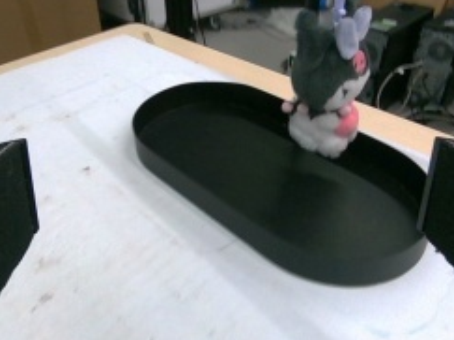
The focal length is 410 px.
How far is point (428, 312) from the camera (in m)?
0.258
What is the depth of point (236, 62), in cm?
63.9
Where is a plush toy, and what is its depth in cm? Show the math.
Position in the image: (329, 75)
Edges: (298, 52), (369, 63)
Size in the image = √((369 - 298)² + (63 - 52)²) = 72 px
True size ≈ 5.4 cm
Distance from the camera = focal length × true size / size in the image = 410 × 5.4 / 72 = 30.8 cm
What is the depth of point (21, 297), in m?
0.285
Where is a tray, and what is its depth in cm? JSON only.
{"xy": [322, 212], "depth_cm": 33.5}
